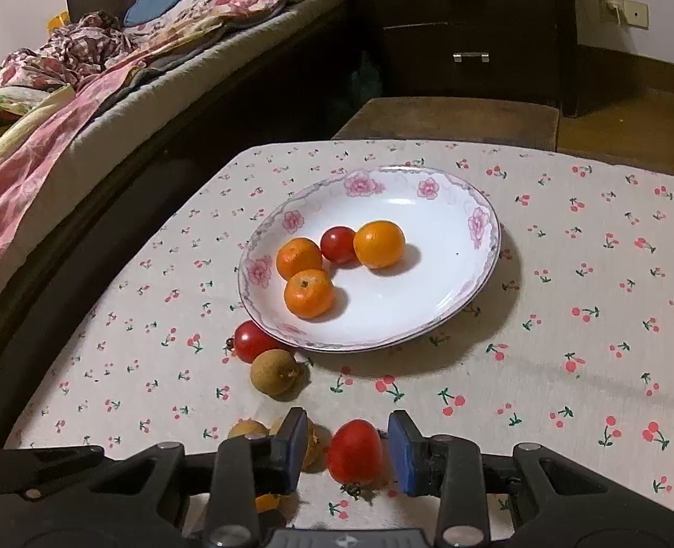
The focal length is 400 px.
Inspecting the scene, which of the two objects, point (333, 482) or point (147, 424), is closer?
point (333, 482)

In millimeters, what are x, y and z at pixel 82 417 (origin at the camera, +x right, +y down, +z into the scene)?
(-222, 116, 275)

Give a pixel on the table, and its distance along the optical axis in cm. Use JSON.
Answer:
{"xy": [635, 276], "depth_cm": 22.2}

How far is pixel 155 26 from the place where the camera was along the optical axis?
1.06 meters

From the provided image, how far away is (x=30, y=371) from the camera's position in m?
0.32

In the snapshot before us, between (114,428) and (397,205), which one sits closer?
(114,428)

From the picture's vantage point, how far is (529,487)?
0.06 metres

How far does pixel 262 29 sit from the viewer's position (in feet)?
2.02

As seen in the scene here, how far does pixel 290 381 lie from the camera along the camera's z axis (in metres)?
0.24

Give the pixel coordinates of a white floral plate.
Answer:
[449,297]

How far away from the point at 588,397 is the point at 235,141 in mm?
591

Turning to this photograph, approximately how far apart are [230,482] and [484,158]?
1.165 ft

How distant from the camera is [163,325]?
32.1 cm

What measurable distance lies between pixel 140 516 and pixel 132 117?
1.643 feet

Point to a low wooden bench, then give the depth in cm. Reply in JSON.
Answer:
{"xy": [449, 116], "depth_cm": 47.0}

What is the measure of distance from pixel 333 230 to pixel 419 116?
0.933ft

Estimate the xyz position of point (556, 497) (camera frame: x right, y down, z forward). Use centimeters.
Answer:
(4.1, 4.0, 5.6)

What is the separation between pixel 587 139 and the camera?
80.0 cm

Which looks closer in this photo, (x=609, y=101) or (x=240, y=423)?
(x=240, y=423)

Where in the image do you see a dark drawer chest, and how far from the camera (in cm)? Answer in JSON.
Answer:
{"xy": [465, 37], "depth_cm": 85.0}

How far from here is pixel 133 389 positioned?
11.07 inches
